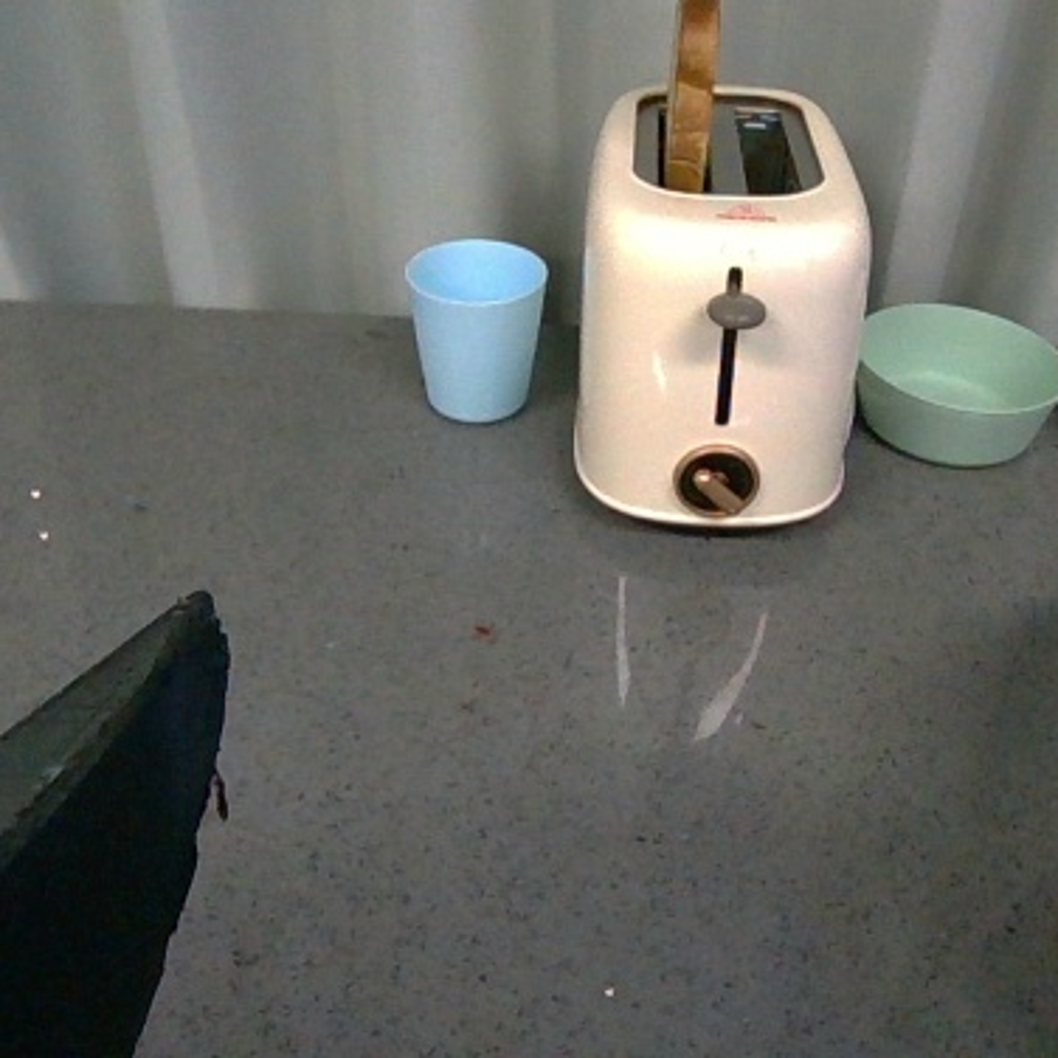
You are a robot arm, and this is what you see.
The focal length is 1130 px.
Determine whether the toaster is narrower than 6 centimetres. True or false?
Answer: false
If I'm looking through this camera, how far away is the toaster (cm)?
Answer: 47.8 centimetres from the camera.
